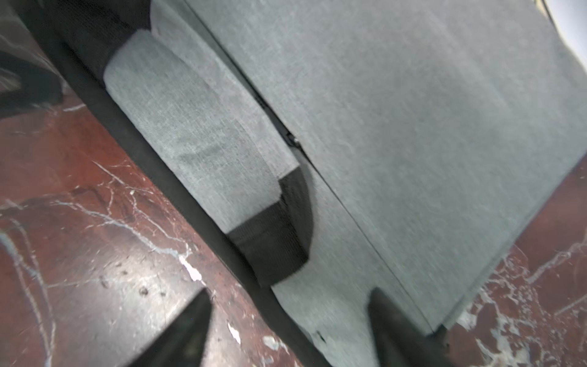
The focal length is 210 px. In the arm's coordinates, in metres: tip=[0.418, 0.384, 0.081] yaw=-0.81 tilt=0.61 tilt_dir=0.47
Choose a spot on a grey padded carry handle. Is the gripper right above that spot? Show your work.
Grey padded carry handle: pixel (203, 152)
Going straight down, the gripper lands at: (282, 282)
Error right in the image ≈ -0.046 m
Error up in the image ≈ 0.069 m
Image right, in the arm's axes = (cos(yaw), sin(yaw)) = (cos(-0.81), sin(-0.81)) = (0.689, -0.724)
Image up, in the arm's axes = (-sin(yaw), cos(yaw)) = (0.724, 0.689)
Move = error right × image right + error up × image up = -0.046 × (0.689, -0.724) + 0.069 × (0.724, 0.689) = (0.018, 0.081) m
New position = tip + move = (0.418, 0.384) + (0.018, 0.081) = (0.436, 0.465) m
Distance to move = √(0.018² + 0.081²) = 0.083 m
Lined up (within 0.02 m)? 0.083 ≥ 0.02, so no
